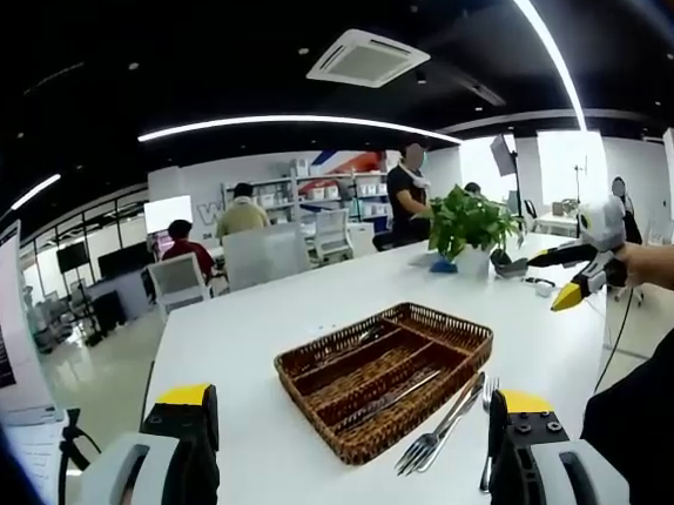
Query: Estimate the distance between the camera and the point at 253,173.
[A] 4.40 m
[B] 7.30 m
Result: A
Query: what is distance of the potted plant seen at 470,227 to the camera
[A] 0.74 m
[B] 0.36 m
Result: A
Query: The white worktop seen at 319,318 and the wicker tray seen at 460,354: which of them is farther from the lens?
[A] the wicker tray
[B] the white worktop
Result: B
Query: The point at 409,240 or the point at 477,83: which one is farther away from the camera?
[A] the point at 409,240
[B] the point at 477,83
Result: B
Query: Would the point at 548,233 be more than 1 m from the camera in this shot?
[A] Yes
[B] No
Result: A
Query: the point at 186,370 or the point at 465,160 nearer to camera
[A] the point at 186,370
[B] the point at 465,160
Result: A
